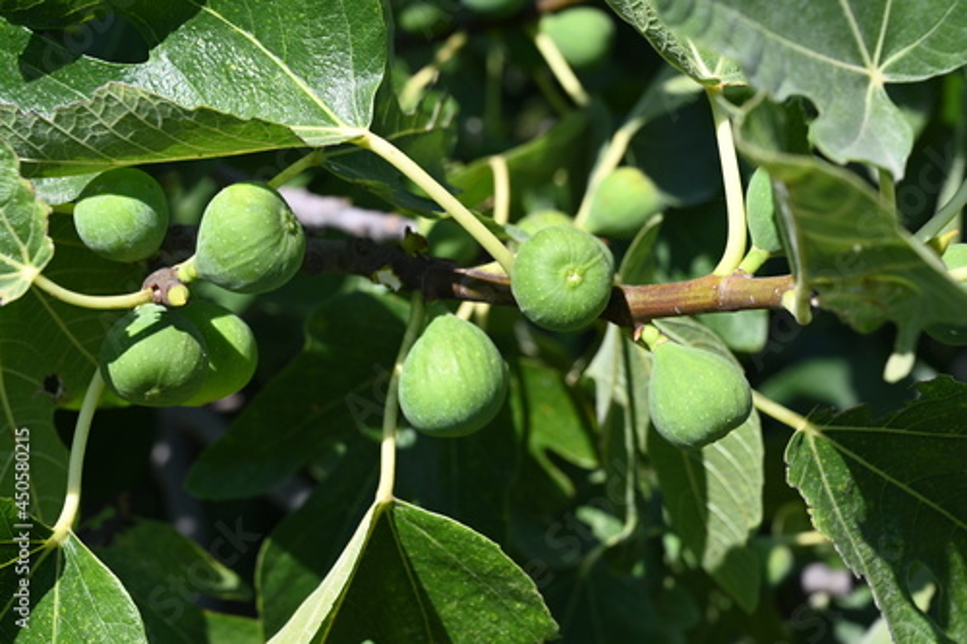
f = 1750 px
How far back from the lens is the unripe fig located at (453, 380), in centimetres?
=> 57.1
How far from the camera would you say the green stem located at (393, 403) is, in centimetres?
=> 61.5
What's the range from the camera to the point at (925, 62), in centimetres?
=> 56.1
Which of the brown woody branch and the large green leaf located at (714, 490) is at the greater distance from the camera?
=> large green leaf
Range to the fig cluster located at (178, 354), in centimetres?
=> 54.9
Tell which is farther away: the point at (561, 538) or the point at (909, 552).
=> point at (561, 538)
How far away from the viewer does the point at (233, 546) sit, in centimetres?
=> 88.2
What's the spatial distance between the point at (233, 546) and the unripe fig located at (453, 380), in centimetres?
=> 34.5
